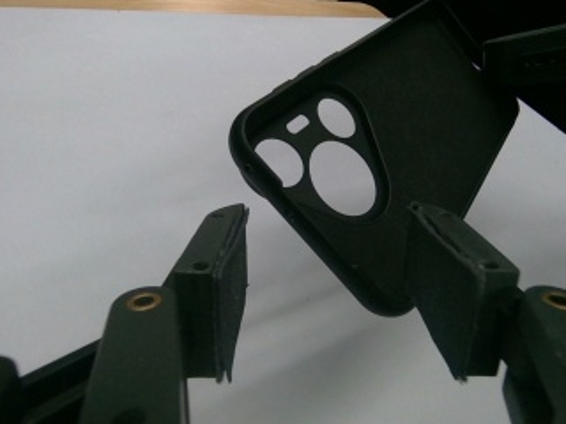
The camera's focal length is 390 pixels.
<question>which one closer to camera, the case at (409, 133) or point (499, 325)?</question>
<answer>Point (499, 325)</answer>
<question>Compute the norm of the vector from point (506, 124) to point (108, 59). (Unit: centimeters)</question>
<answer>28.8 centimetres</answer>
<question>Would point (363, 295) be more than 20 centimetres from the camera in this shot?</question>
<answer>Nope</answer>
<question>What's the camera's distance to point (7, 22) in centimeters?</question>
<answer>30.7 centimetres</answer>
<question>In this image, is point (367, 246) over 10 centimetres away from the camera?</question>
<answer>Yep</answer>
